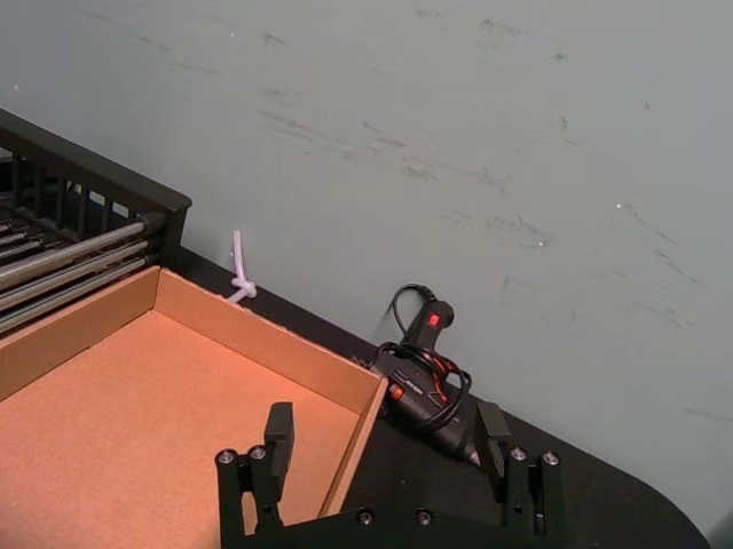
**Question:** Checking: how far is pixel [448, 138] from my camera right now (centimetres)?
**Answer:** Around 36.1 centimetres.

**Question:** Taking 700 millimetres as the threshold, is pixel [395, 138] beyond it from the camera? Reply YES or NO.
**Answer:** NO.

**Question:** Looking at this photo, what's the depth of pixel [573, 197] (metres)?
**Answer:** Around 0.348 metres.

